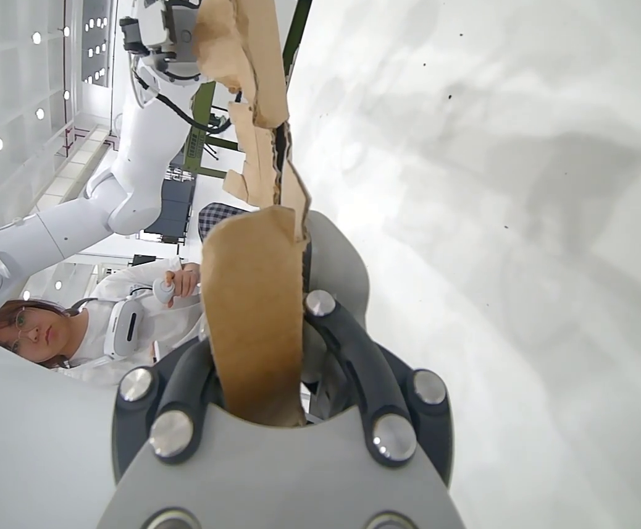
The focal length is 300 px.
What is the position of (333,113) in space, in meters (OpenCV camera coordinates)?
(0.019, -0.221, 0.416)

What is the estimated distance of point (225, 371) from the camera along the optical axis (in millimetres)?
76

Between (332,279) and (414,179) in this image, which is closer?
(332,279)

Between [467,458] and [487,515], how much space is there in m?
0.04

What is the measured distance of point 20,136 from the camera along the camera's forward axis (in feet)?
13.19

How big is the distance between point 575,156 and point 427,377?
0.18m

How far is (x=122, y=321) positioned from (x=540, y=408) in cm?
88.4

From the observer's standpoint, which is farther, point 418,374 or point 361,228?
point 361,228

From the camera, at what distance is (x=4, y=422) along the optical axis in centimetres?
27.3

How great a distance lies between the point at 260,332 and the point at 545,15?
0.26 m

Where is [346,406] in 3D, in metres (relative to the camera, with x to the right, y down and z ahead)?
(0.006, 0.036, 0.079)

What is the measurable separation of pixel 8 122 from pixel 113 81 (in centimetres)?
212.7

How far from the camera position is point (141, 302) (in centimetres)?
81.7

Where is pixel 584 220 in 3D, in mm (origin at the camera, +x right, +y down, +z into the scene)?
(148, -24, 166)

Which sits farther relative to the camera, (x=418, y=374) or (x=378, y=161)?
(x=378, y=161)

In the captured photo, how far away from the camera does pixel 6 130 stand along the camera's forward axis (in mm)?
3701

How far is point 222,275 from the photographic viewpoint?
0.217 feet

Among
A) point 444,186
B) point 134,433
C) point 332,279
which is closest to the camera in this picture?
point 134,433

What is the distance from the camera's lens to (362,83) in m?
0.35

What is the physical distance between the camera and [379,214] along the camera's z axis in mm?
329

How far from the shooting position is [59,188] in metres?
4.77

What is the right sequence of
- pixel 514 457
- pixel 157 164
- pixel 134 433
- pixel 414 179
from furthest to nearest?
pixel 157 164
pixel 414 179
pixel 514 457
pixel 134 433

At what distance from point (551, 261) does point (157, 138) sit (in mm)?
401
